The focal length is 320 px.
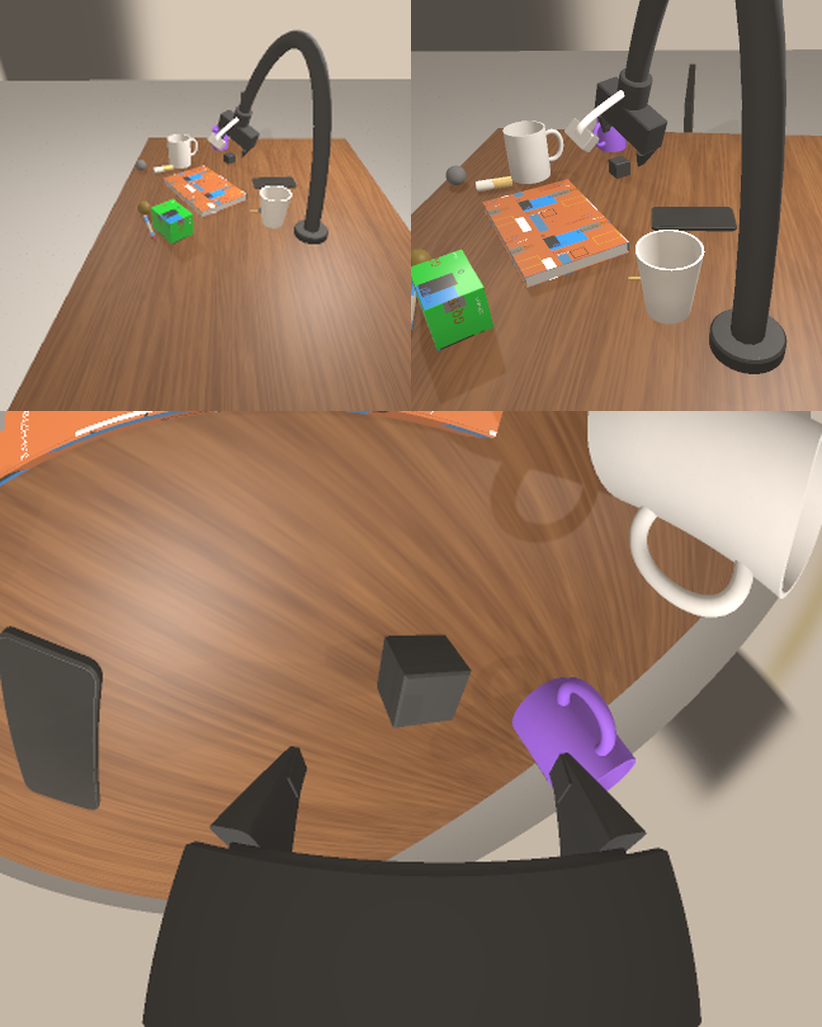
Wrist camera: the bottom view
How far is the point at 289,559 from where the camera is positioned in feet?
0.356

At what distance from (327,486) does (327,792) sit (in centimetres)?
20.6

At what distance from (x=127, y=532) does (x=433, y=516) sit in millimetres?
122

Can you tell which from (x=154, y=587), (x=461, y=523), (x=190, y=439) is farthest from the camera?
(x=461, y=523)

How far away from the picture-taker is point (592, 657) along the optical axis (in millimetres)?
226

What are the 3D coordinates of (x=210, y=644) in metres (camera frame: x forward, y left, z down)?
(0.121, 0.089, -0.033)

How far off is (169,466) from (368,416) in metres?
0.071

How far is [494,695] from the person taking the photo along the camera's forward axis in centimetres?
21.9

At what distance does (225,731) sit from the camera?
159mm

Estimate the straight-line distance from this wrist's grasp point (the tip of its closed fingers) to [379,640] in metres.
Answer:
0.066

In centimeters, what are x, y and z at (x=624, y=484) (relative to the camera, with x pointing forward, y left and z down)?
(10.0, -10.2, -11.3)

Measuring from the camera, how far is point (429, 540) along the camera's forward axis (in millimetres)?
122

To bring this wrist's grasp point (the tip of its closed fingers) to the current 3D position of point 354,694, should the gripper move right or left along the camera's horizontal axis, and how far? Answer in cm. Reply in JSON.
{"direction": "left", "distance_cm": 3.9}

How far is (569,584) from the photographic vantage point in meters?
0.164

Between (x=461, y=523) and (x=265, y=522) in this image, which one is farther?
(x=461, y=523)

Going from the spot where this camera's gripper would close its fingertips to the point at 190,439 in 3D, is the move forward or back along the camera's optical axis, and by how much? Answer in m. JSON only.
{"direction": "back", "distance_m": 0.070}

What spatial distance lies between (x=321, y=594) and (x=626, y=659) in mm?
272

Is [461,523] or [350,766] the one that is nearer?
[461,523]

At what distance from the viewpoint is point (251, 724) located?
0.163 m

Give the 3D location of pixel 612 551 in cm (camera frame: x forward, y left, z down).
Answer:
(15.2, -12.5, -10.4)

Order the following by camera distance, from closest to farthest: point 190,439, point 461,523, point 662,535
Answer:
point 190,439, point 461,523, point 662,535

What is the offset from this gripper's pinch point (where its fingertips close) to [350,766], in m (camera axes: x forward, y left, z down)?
(0.094, 0.051, 0.016)

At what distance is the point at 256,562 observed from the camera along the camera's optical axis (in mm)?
104

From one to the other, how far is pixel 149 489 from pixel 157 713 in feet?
0.365

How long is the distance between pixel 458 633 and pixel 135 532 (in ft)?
0.523

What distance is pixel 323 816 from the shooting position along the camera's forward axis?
0.870 feet

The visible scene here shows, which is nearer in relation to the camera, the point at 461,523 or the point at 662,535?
the point at 461,523
